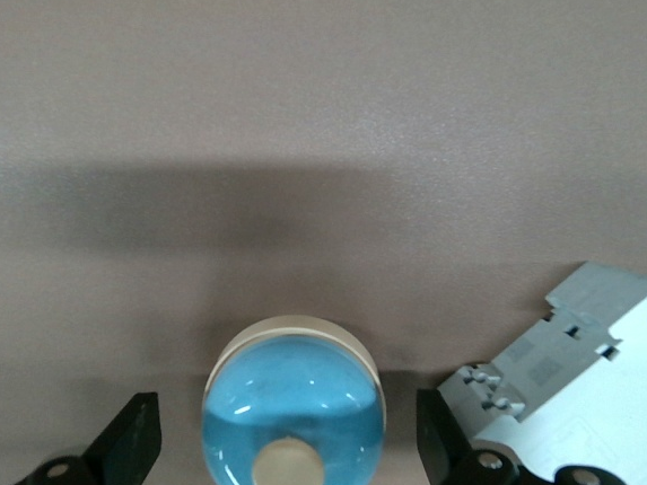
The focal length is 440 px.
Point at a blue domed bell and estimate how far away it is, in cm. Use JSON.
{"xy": [293, 420], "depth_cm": 12.3}
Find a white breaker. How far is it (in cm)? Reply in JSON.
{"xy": [585, 375], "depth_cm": 12.0}
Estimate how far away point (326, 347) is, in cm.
13.7
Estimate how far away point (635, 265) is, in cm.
15.0
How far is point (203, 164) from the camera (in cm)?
14.7
